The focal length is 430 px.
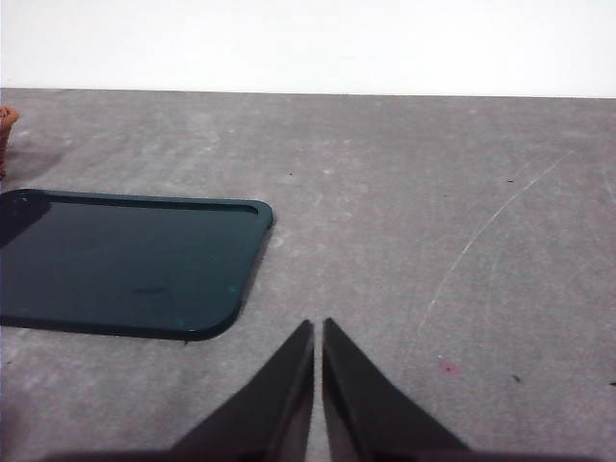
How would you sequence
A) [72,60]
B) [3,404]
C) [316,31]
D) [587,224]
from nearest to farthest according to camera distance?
1. [3,404]
2. [587,224]
3. [316,31]
4. [72,60]

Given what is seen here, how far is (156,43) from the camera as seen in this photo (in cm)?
67.9

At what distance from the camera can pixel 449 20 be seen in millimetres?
618

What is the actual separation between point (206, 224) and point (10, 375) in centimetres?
17.5

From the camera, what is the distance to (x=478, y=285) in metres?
0.311

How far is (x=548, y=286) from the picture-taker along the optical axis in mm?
309

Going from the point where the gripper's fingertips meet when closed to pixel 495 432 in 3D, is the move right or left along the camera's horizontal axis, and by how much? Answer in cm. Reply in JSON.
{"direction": "right", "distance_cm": 8.9}

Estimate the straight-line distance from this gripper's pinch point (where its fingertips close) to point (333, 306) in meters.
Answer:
0.173

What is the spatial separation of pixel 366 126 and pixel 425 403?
1.367 feet

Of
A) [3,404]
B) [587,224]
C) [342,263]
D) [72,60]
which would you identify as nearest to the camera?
[3,404]

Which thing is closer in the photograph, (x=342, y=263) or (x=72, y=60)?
(x=342, y=263)

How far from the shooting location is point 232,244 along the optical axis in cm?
35.1

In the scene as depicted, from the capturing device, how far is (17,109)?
0.657 metres

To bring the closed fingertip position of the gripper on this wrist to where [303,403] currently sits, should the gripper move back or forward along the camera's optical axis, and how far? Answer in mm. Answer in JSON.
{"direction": "back", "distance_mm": 26}

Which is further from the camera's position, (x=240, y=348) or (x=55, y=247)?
(x=55, y=247)

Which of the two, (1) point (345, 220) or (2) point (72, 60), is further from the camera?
(2) point (72, 60)

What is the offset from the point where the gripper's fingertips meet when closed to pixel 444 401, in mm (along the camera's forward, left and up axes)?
(110, -68, -62)

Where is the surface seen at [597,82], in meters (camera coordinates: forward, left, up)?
(0.639, -0.414, 0.217)

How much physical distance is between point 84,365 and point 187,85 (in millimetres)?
556

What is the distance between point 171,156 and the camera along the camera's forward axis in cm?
50.5

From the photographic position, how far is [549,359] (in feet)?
0.836

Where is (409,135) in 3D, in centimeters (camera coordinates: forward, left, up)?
(55.0, -11.9, 12.0)

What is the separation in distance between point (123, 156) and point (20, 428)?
34.8 centimetres

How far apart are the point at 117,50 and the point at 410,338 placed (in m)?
0.662

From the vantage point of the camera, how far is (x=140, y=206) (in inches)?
15.92

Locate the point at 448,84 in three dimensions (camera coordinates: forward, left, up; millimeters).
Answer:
(664, -202, 222)

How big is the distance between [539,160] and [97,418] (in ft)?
1.558
